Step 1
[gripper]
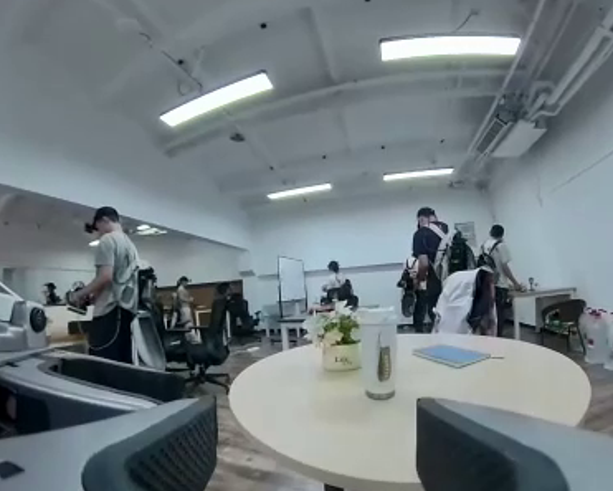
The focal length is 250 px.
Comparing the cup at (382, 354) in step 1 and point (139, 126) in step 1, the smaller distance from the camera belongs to the cup at (382, 354) in step 1.
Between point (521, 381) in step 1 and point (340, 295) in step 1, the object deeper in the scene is point (340, 295) in step 1.
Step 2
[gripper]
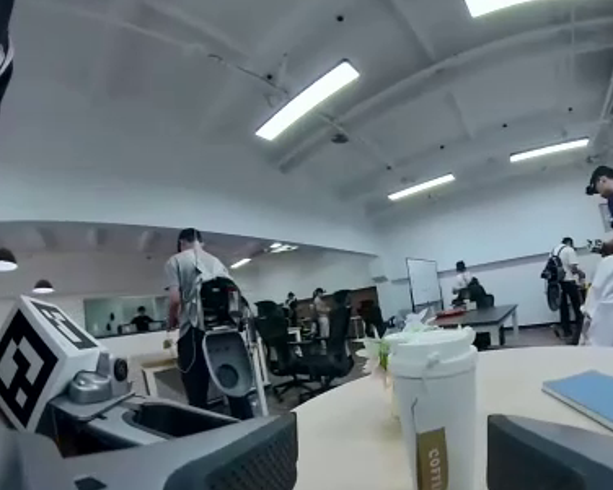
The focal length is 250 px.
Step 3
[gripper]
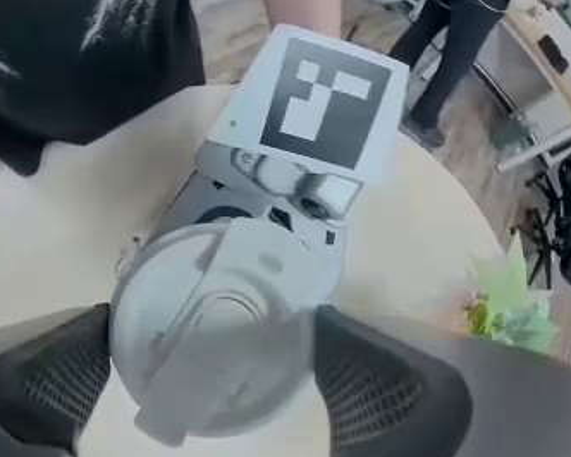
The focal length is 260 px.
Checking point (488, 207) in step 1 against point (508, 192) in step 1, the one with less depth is point (508, 192) in step 1.
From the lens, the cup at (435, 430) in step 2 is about 0.15 m away.
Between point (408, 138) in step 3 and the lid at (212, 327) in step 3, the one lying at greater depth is point (408, 138) in step 3.
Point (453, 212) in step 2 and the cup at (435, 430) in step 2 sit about 5.43 m from each other.
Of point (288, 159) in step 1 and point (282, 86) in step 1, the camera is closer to point (282, 86) in step 1.
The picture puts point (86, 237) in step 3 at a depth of 0.23 m.
